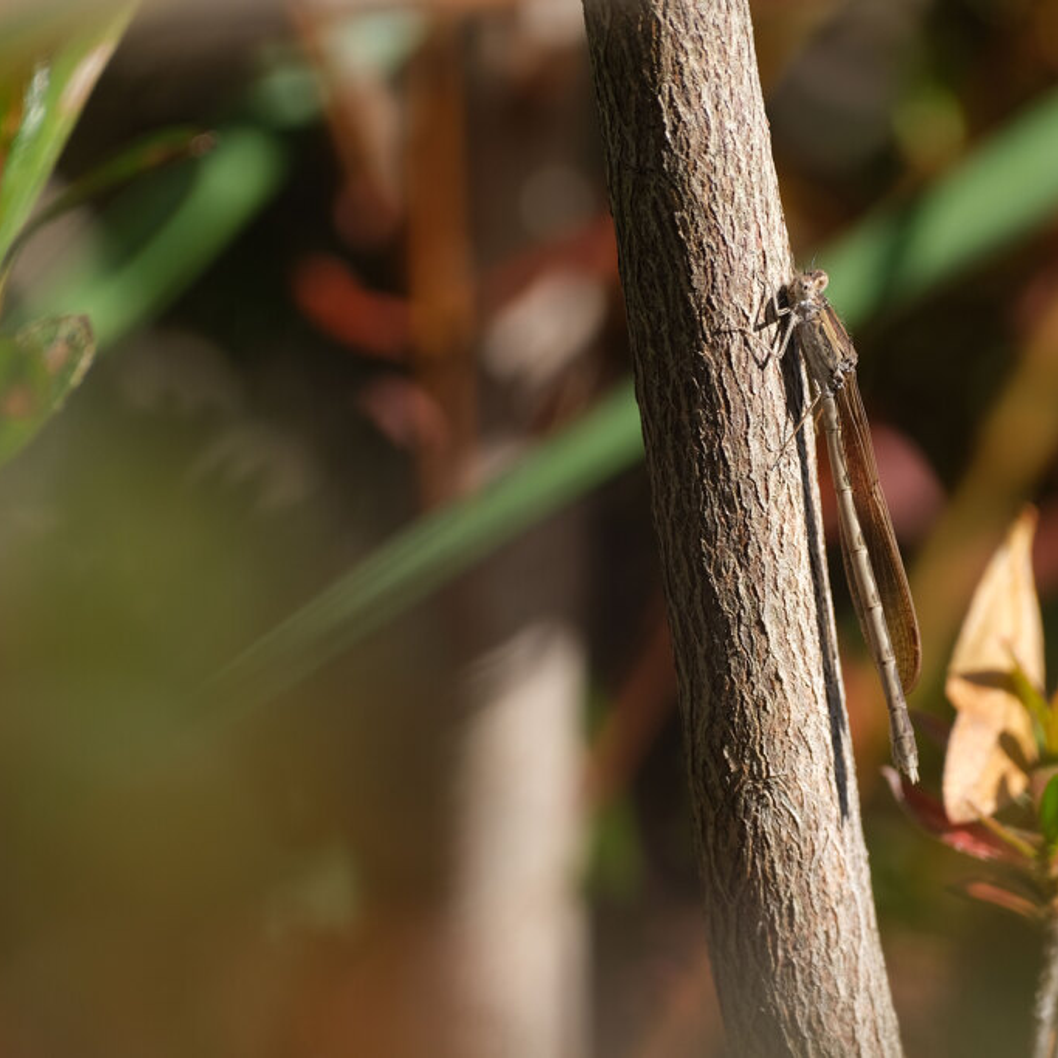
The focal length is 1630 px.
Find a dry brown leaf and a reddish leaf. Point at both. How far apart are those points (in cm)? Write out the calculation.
Dry brown leaf: at (992, 705), depth ≈ 10.6 cm
Reddish leaf: at (951, 832), depth ≈ 10.3 cm
Difference in the image plane ≈ 0.8 cm
Depth difference = 10.6 − 10.3 = 0.3 cm
Total distance = √(difference in the image plane² + depth difference²) = √(0.8² + 0.3²) = 0.9 cm
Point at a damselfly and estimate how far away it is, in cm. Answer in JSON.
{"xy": [860, 501], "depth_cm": 12.7}
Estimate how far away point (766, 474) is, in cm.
8.8
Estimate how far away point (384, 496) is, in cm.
19.0
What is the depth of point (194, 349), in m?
0.185
